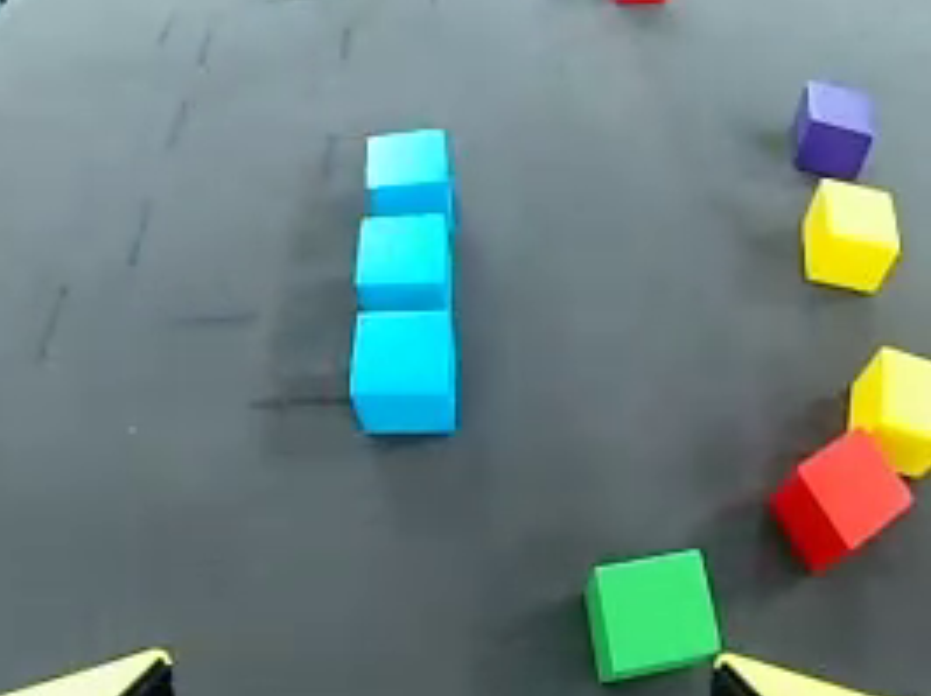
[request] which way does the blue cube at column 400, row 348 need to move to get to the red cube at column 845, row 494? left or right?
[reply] Right.
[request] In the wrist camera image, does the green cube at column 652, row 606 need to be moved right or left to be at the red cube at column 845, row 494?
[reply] Right.
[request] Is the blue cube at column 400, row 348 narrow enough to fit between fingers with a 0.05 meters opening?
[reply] Yes.
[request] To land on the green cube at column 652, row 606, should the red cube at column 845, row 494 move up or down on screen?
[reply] Down.
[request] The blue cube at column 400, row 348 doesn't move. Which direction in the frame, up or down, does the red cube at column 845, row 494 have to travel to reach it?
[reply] Up.
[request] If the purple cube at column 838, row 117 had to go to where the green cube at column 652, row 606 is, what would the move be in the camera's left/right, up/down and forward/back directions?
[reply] 0.113 meters to the left, 0.175 meters down and 0.079 meters back.
